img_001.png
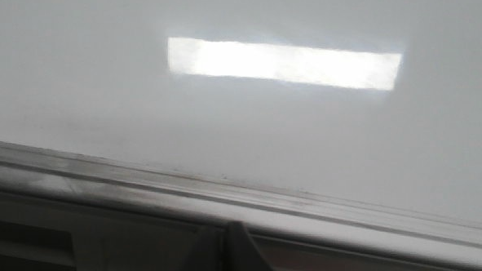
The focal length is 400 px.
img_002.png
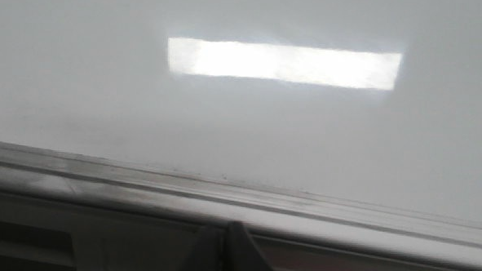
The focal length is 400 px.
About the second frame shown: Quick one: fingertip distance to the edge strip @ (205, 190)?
about 6.5 cm

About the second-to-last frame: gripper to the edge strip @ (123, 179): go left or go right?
left

